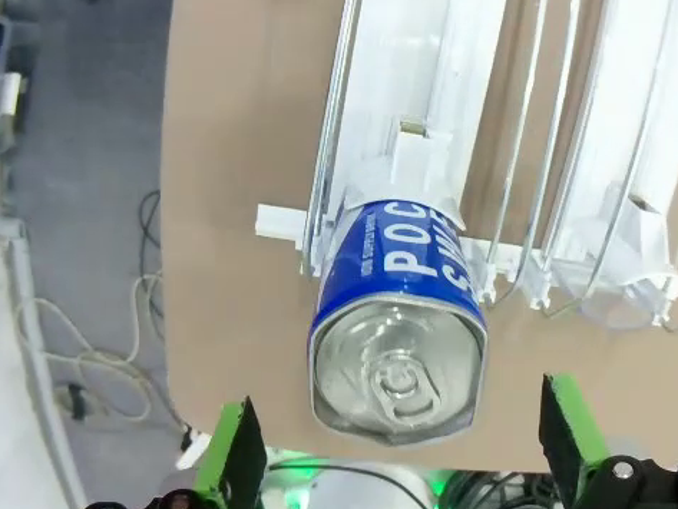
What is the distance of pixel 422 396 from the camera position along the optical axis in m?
0.14

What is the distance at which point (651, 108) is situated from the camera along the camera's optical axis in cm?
22.4

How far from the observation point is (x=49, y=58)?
45.68 inches

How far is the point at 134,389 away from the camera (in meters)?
1.53

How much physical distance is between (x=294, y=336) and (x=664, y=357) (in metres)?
0.24

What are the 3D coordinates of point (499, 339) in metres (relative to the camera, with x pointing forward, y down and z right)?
(0.293, 0.050, 0.094)

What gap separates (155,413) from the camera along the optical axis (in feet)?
5.14

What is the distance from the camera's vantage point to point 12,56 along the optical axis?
1.16 meters

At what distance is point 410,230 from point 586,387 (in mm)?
220

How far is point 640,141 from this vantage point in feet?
0.76

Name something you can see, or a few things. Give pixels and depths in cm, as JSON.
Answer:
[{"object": "blue can", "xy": [397, 317], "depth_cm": 12.9}]

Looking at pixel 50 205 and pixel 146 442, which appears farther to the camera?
pixel 146 442

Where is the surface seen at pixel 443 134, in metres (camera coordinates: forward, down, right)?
(0.237, -0.057, 0.049)

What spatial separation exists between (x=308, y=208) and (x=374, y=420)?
0.478 feet

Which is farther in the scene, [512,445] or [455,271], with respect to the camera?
[512,445]

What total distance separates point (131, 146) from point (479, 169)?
3.866ft

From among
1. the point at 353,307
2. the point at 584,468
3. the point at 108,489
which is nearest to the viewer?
the point at 584,468

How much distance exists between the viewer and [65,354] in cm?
151.3
